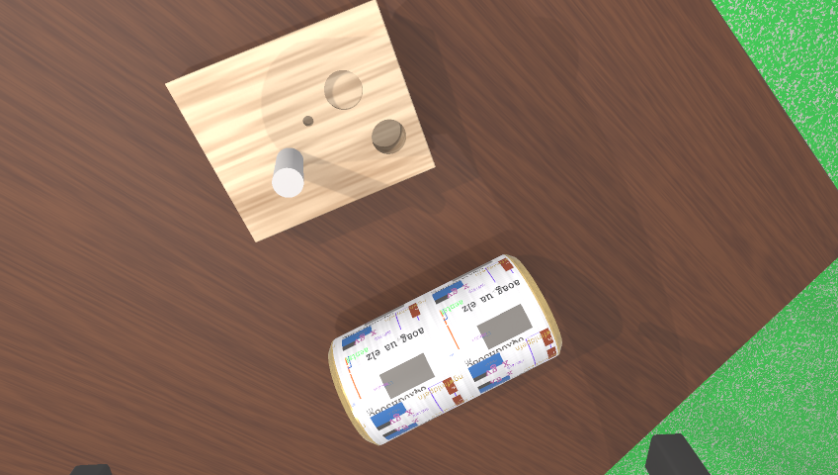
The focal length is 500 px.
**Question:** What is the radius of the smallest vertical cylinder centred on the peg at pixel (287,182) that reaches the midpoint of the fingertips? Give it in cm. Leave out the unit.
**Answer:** 2.4

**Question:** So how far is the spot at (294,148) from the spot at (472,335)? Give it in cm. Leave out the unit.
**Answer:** 13.1

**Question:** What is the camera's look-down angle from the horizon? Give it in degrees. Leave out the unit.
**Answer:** 64

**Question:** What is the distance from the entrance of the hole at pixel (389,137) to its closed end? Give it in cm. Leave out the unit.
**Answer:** 1.7

